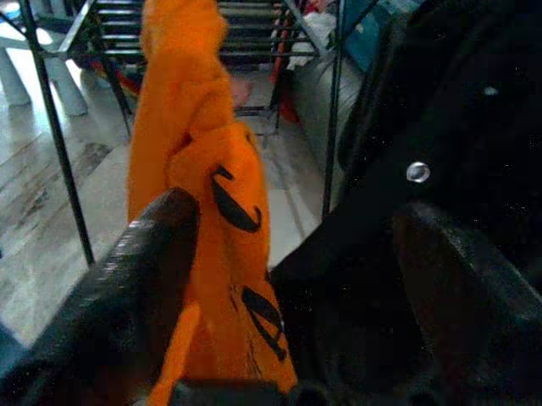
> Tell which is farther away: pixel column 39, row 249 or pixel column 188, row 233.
Pixel column 39, row 249
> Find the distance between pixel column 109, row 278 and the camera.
Roughly 6.0 centimeters
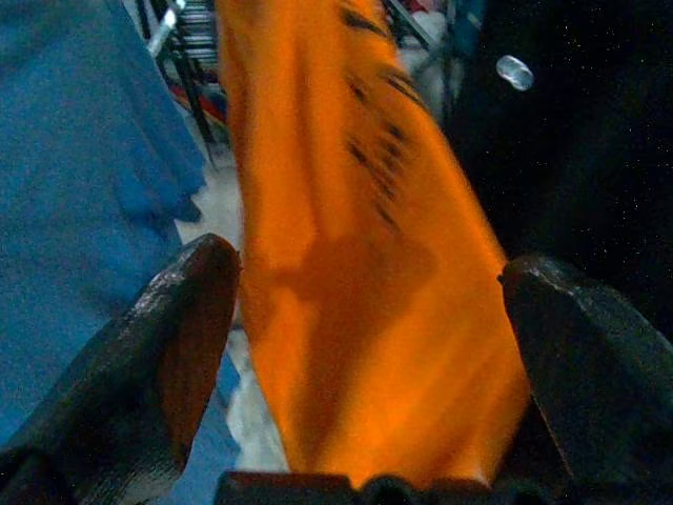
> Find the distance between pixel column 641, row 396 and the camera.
Roughly 6.2 centimeters
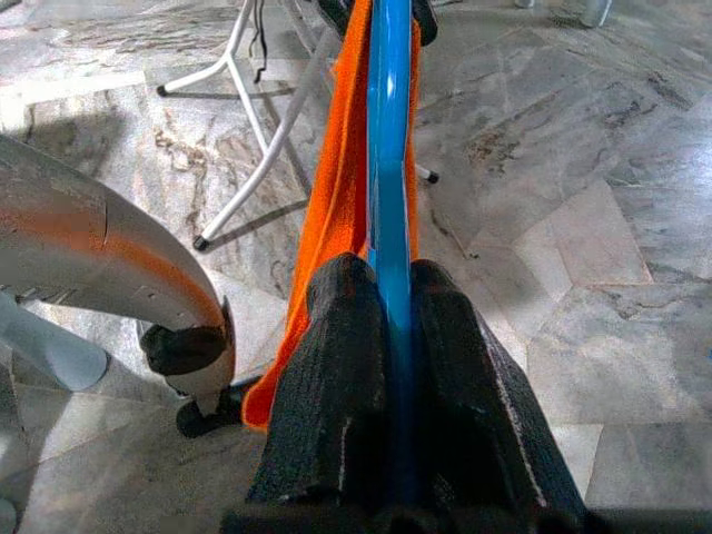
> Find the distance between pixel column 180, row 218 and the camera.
Roughly 103.1 centimeters
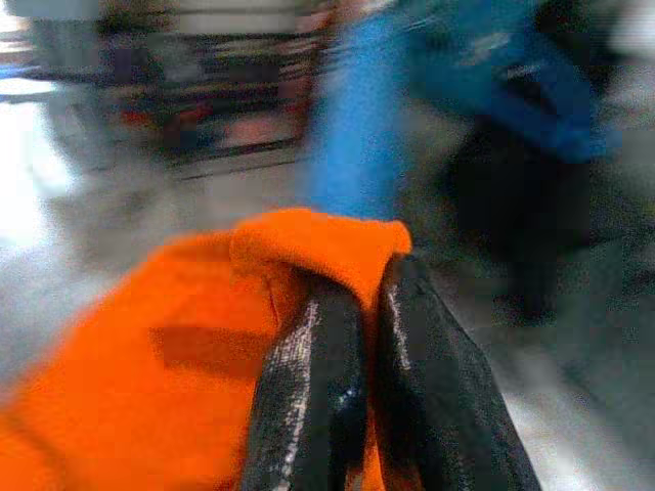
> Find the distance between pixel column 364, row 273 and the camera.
Roughly 7.5 centimeters
